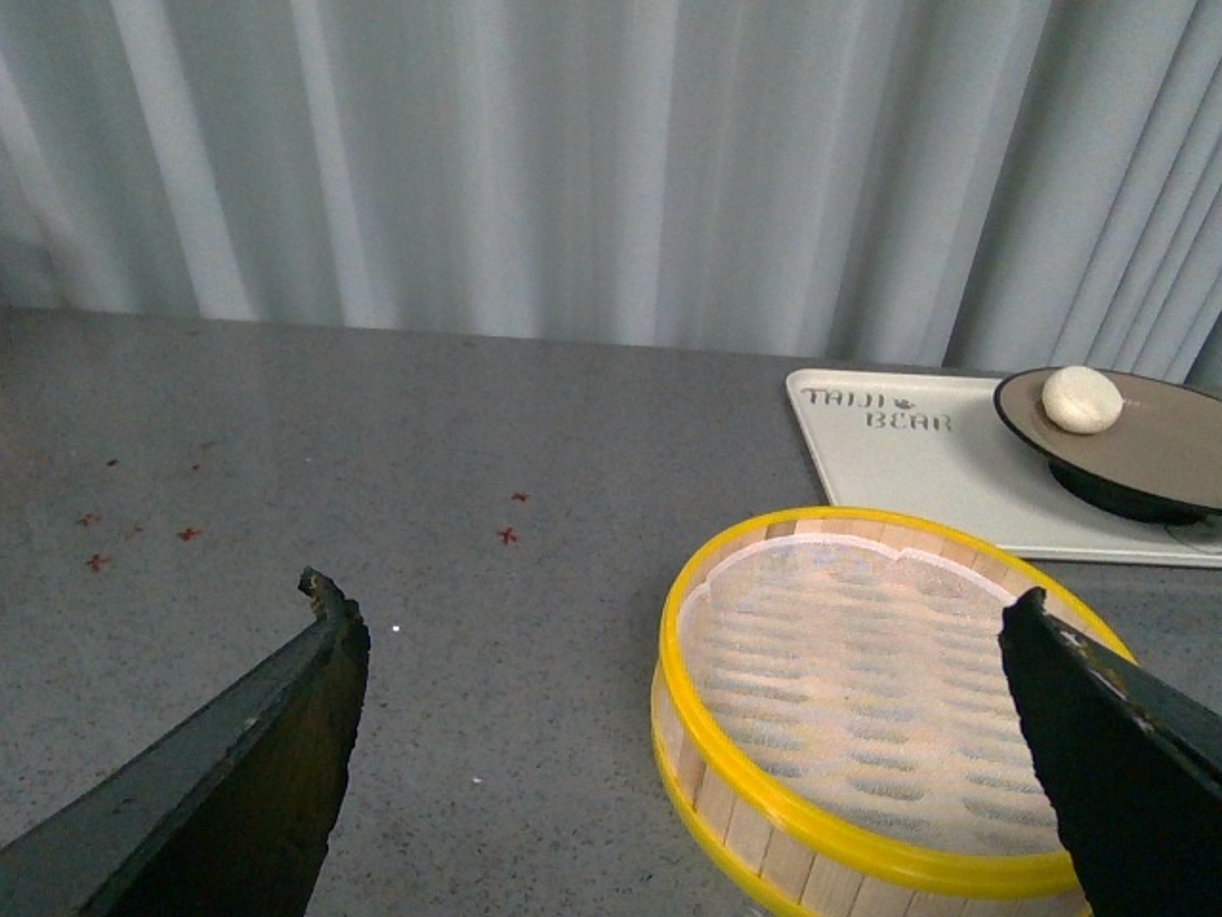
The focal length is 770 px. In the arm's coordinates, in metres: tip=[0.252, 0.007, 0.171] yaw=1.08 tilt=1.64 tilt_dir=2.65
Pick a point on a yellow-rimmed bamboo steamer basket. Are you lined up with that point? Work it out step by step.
Yellow-rimmed bamboo steamer basket: pixel (846, 765)
Where the gripper would land if lowered straight down: below the picture
Error right in the picture ≈ 0.103 m
Error up in the picture ≈ 0.162 m
Picture right, in the arm's axes = (cos(yaw), sin(yaw)) = (cos(1.08), sin(1.08)) = (0.471, 0.882)
Picture up, in the arm's axes = (-sin(yaw), cos(yaw)) = (-0.882, 0.471)
Move = error right × picture right + error up × picture up = 0.103 × (0.471, 0.882) + 0.162 × (-0.882, 0.471) = (-0.094, 0.167) m
New position = tip + move = (0.252, 0.007) + (-0.094, 0.167) = (0.158, 0.174) m
Length of the move = √((-0.094)² + 0.167²) = 0.192 m
Lined up (within 0.02 m)? 0.192 ≥ 0.02, so no
